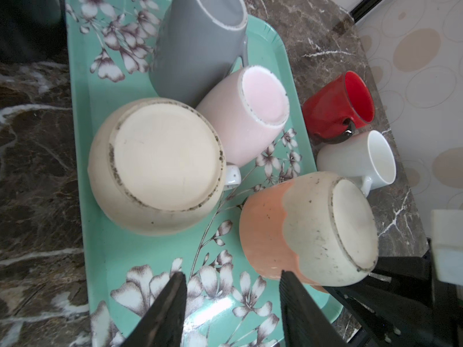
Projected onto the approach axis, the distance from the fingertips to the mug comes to 49 mm.
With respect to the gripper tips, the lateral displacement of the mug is 53 mm to the right.
